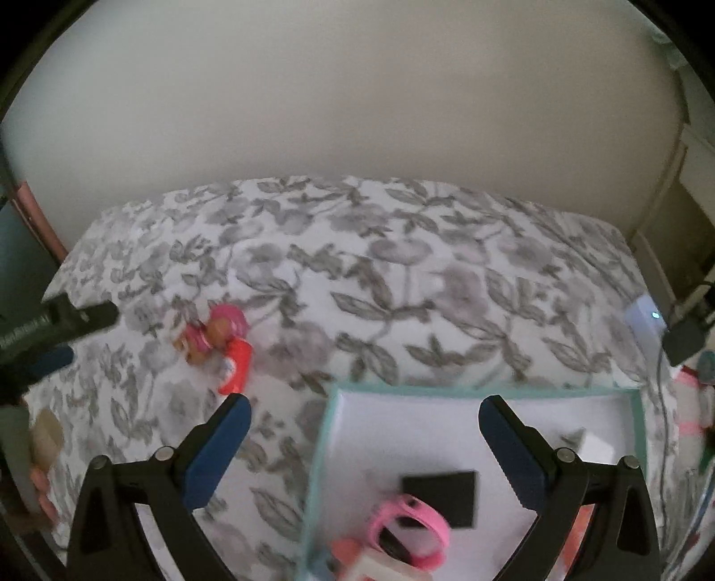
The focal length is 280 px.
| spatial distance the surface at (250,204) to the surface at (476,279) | 13.0 inches |
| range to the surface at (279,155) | 15.6 inches |
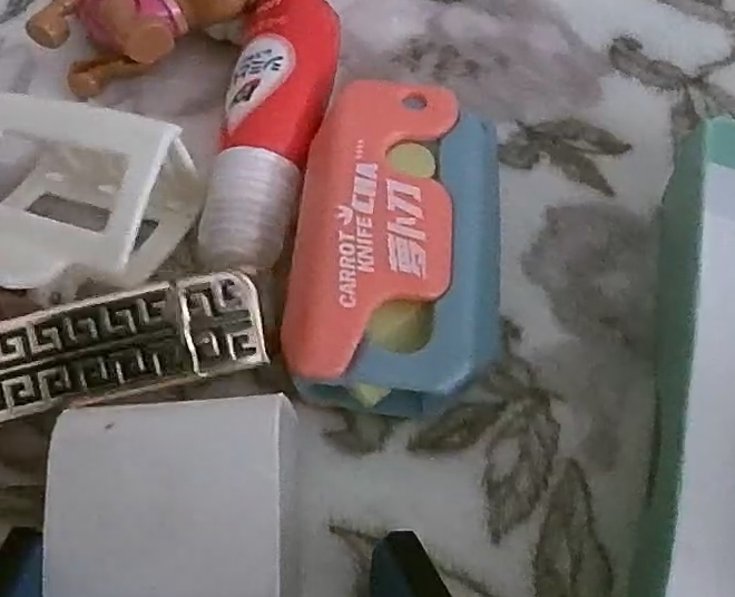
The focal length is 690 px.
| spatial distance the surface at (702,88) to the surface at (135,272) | 6.4 inches |
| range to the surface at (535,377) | 5.5 inches |
